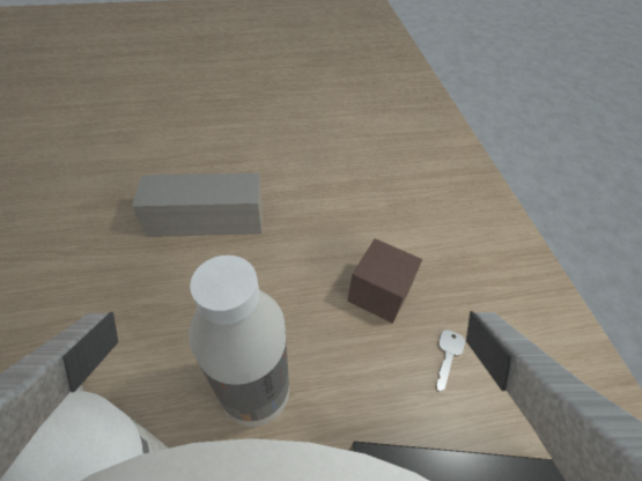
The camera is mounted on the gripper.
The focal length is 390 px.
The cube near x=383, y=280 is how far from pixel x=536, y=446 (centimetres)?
15.8 cm
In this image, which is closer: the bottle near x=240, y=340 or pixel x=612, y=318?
the bottle near x=240, y=340
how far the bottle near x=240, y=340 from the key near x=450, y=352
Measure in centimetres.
19.9 cm
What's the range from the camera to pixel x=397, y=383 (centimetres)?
30.3 cm
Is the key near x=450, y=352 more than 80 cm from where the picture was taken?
no
